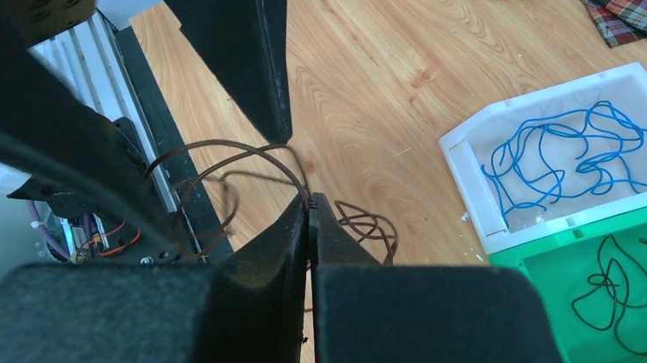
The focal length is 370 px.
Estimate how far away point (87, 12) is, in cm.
12.4
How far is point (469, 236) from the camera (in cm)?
37.1
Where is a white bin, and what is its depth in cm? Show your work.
Position in the image: (623, 86)
Endpoints: (551, 87), (592, 221)
Size in the image = sqrt((592 - 551)**2 + (221 - 87)**2) = 140 px
Real size ~ 12.1 cm
Distance = focal length * real size / size in the image = 370 * 12.1 / 140 = 32.0 cm
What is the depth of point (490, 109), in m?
0.34
